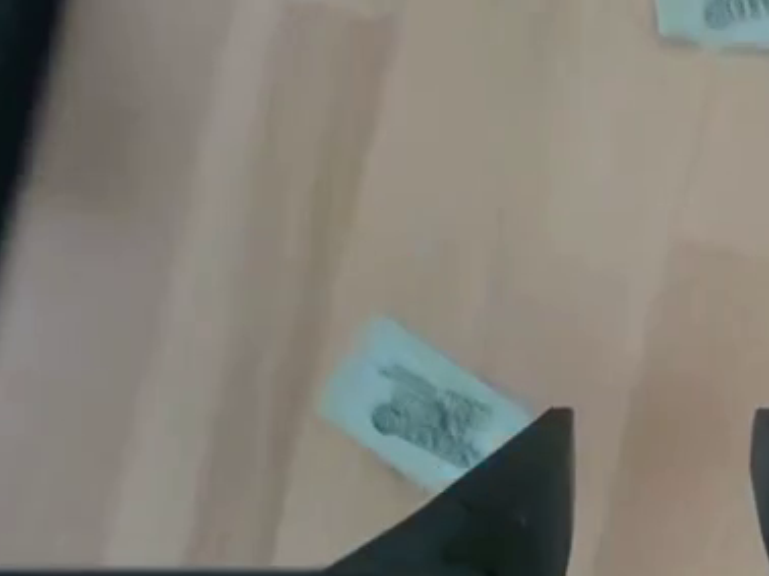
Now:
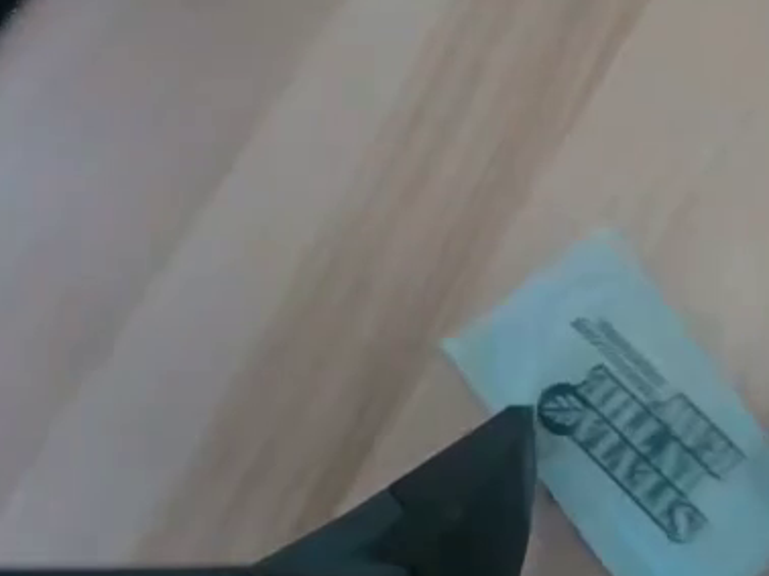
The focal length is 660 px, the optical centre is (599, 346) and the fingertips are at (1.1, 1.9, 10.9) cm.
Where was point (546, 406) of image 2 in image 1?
[377, 420]
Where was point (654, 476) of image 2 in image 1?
[449, 441]
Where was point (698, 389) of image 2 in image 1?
[456, 384]
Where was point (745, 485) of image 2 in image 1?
[498, 429]
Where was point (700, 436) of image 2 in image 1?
[466, 411]
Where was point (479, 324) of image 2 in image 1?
[326, 389]
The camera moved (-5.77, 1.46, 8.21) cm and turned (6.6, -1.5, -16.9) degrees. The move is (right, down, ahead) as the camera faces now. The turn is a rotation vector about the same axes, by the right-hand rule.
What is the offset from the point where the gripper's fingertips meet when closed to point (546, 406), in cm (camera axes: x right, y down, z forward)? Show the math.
Match in image 1: (377, 420)
Lens distortion: small
Without the rotation = (377, 420) rotated by (-6.6, 1.5, 16.9) degrees = (370, 430)
Parallax in x = 370 - 546 = -176 px
Pixels from centre = 370 - 599 = -229 px
Depth = (focal length · move right - pixels from centre · move ahead) / parallax = (660 · (-5.77) - (-229) · 8.21) / (-176) = (-3808.2 - (-1880.09)) / (-176) = -1928.11 / (-176) = 11.0 cm
Right of the camera = (x - centre x) · depth / focal length = (546 - 599) · 11.0 / 660 = -0.9 cm
Down from the camera = (y - centre y) · depth / focal length = (406 - 346) · 11.0 / 660 = 1.0 cm
From the fingertips = (right, down, depth) - fingertips = (-0.9, 1.0, 11.0) - (1.1, 1.9, 10.9) = (-2.0, -0.9, 0.1) cm
If I closed now, would that point be between the fingertips? yes
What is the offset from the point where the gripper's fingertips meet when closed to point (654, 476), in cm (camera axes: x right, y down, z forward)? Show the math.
Match in image 1: (449, 441)
Lens distortion: small
Without the rotation = (449, 441) rotated by (-6.6, 1.5, 16.9) degrees = (432, 472)
Parallax in x = 432 - 654 = -222 px
Pixels from centre = 432 - 599 = -167 px
Depth = (focal length · move right - pixels from centre · move ahead) / parallax = (660 · (-5.77) - (-167) · 8.21) / (-222) = (-3808.2 - (-1371.07)) / (-222) = -2437.13 / (-222) = 11.0 cm
Right of the camera = (x - centre x) · depth / focal length = (654 - 599) · 11.0 / 660 = 0.9 cm
Down from the camera = (y - centre y) · depth / focal length = (476 - 346) · 11.0 / 660 = 2.2 cm
From the fingertips = (right, down, depth) - fingertips = (0.9, 2.2, 11.0) - (1.1, 1.9, 10.9) = (-0.2, 0.3, 0.1) cm
If I closed now, would that point be between the fingertips? yes
